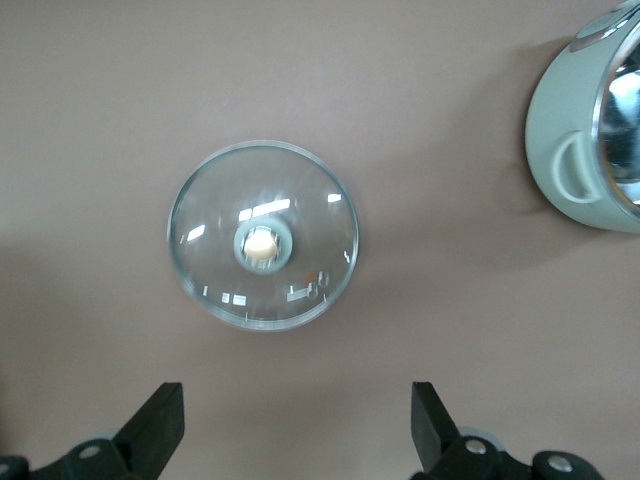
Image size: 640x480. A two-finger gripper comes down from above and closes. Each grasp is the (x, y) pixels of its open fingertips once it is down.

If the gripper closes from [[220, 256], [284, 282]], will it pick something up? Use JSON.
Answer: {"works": false, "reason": "slips"}

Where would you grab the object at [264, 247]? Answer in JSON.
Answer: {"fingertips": [[230, 227], [295, 260]]}

